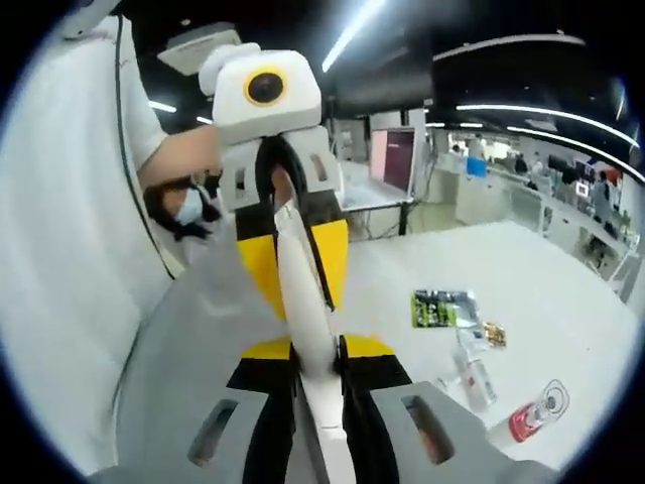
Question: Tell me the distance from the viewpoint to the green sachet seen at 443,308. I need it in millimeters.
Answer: Approximately 379 millimeters

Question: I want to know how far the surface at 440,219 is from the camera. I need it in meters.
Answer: Approximately 2.787 meters

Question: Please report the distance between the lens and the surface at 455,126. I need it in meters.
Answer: Approximately 3.934 meters

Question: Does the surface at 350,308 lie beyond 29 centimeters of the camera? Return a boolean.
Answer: True

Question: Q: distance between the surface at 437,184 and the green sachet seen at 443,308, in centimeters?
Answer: Approximately 352.0 centimeters

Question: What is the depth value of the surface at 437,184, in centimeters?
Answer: Approximately 317.8 centimeters

